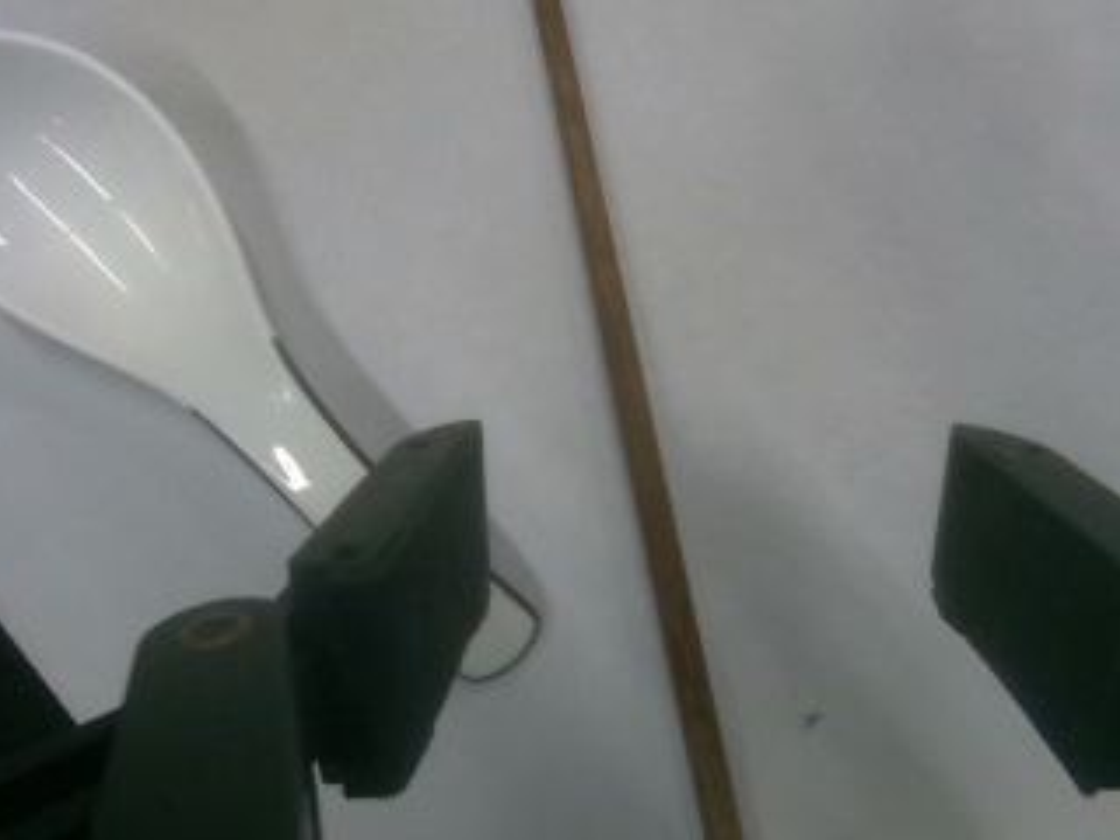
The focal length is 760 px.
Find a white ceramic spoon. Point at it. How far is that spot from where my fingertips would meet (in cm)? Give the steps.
Where the fingertips would meet: at (702, 478), depth: about 11.2 cm
White ceramic spoon: at (57, 201), depth: about 12.6 cm
Forward = object depth - fingertip depth = 12.6 - 11.2 = 1.4 cm
Right of the fingertips: about -10.6 cm
Down from the fingertips: about -4.5 cm
Straight-line distance = sqrt(forward^2 + right^2 + down^2) = sqrt(1.4^2 + (-10.6)^2 + (-4.5)^2) = 11.6 cm
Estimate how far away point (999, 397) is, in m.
0.141
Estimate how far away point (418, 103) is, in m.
0.142
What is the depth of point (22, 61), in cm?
12.1
